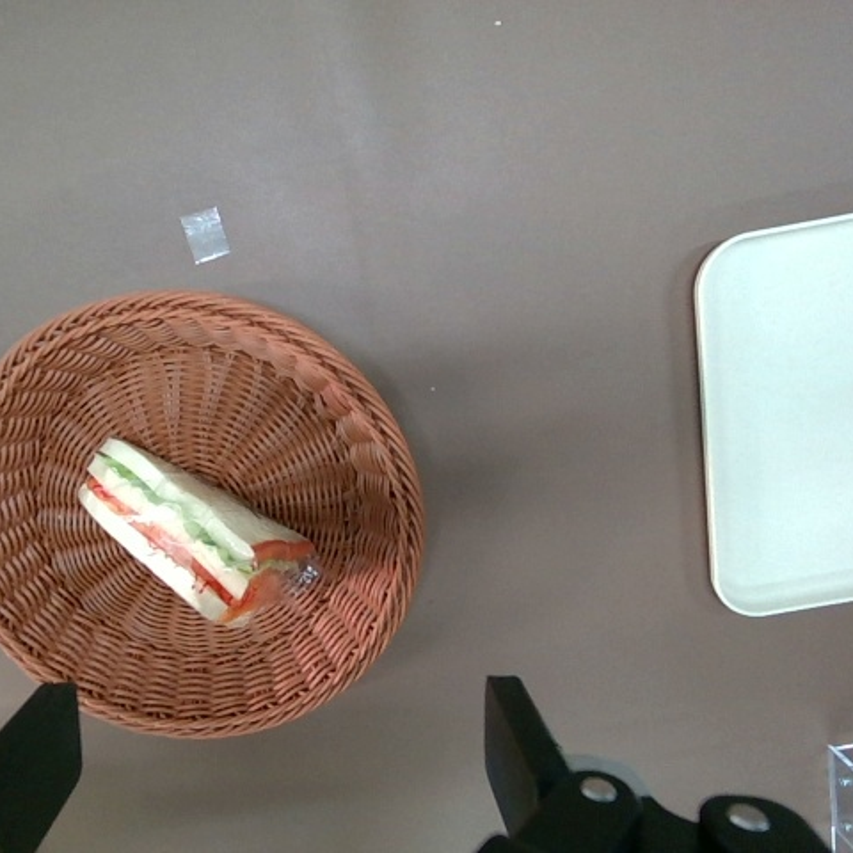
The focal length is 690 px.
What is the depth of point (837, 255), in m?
0.432
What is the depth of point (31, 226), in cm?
43.3
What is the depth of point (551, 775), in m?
0.111
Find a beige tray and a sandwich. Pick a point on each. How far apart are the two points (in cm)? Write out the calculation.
Beige tray: at (805, 407), depth ≈ 45.4 cm
Sandwich: at (192, 530), depth ≈ 38.8 cm
Difference in the image plane ≈ 39.9 cm
Depth difference = 45.4 − 38.8 = 6.6 cm
Straight-line distance = √(difference in the image plane² + depth difference²) = √(39.9² + 6.6²) = 40.4 cm
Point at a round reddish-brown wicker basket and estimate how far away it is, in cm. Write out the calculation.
Position in the image: (22, 445)
Edges: (184, 294), (184, 736)
Apparent size = 736 − 294 = 442 px
Actual size ≈ 27.5 cm
Distance = focal length × actual size / apparent size = 690 × 27.5 / 442 = 42.9 cm
